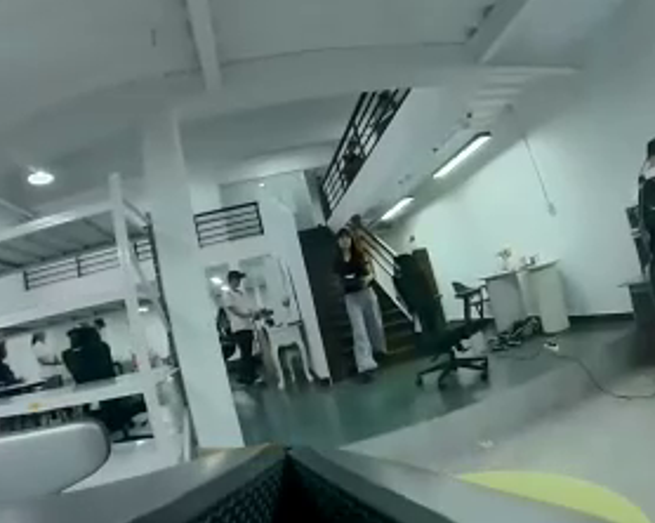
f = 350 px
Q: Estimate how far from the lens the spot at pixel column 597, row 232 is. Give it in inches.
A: The spot at pixel column 597, row 232 sits about 113.5 in away.
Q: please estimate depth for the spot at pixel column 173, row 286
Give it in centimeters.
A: About 181.5 cm from the camera.
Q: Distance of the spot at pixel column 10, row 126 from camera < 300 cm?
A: yes
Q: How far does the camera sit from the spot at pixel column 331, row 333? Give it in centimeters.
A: I'd say 392.9 cm.
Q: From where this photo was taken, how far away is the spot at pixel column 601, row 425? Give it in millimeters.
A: About 1770 mm from the camera.
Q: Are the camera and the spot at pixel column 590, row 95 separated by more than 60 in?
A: yes
